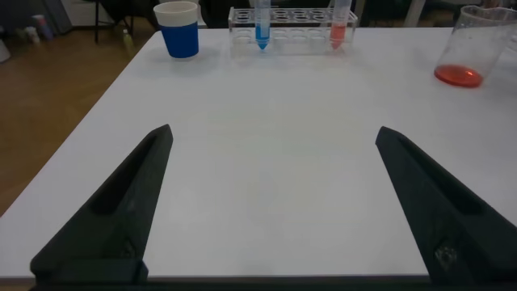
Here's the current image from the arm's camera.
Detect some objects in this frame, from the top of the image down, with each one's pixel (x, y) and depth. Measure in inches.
tube with blue liquid: [265, 15], 18.6 in
blue and white cup: [178, 21], 17.6 in
clear test tube rack: [292, 31], 22.6 in
clear plastic beaker: [479, 36], 14.7 in
tube with red liquid: [334, 42], 19.9 in

